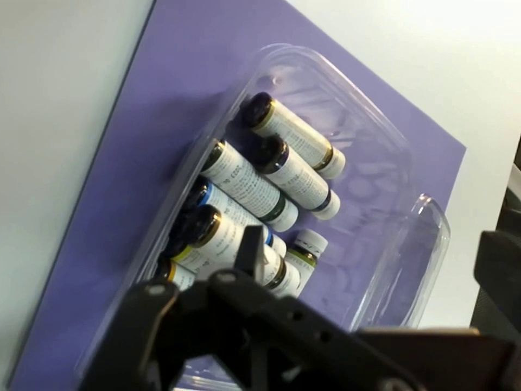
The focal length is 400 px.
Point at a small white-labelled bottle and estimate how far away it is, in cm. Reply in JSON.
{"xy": [280, 163], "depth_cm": 23.4}
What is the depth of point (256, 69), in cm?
25.0
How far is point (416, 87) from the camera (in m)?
0.345
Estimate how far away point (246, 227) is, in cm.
15.0
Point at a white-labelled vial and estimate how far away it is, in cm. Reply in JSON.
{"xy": [205, 194], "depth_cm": 21.9}
